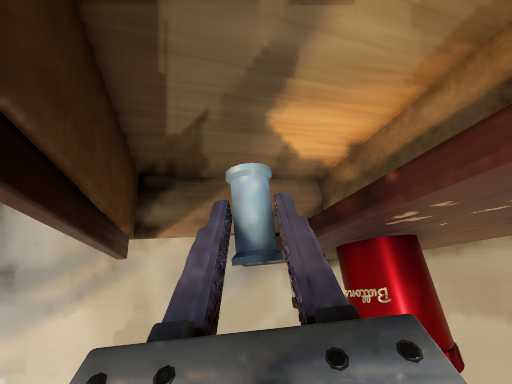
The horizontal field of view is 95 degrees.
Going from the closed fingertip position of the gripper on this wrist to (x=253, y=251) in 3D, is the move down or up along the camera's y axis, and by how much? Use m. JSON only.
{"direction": "down", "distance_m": 0.023}

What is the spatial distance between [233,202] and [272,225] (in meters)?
0.029

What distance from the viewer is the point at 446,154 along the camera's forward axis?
0.112m

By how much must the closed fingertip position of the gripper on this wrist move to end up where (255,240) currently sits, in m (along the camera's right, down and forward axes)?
(0.002, 0.017, -0.032)

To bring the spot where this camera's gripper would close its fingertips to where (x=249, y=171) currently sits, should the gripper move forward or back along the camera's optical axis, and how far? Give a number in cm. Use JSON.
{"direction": "back", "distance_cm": 2.1}

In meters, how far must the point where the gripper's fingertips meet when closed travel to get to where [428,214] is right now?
0.131

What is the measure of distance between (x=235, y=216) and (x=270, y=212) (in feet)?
0.072

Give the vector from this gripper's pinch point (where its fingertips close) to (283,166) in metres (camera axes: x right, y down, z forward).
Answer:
(0.060, -0.064, 0.323)

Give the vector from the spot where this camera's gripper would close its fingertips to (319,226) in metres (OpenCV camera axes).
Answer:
(0.061, 0.021, 0.048)

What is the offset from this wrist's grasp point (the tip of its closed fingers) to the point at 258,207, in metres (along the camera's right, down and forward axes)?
(0.004, -0.001, -0.026)

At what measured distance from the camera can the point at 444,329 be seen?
0.789 ft

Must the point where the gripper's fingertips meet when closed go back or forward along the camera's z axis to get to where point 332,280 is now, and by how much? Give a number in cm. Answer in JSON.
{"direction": "back", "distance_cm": 8.5}

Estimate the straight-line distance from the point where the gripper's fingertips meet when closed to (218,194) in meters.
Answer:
0.336

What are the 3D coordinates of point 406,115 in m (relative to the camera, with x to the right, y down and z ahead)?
(0.226, -0.115, 0.352)

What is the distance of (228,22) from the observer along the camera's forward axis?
212mm

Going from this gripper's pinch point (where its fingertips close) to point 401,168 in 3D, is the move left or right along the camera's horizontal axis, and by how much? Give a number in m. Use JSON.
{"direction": "right", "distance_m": 0.086}

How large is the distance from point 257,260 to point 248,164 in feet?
0.191

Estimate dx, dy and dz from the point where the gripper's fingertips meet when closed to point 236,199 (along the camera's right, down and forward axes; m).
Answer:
(-0.010, -0.006, -0.021)

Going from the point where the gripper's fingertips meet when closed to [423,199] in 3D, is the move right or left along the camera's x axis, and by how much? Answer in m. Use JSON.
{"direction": "right", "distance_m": 0.098}

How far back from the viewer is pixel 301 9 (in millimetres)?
208
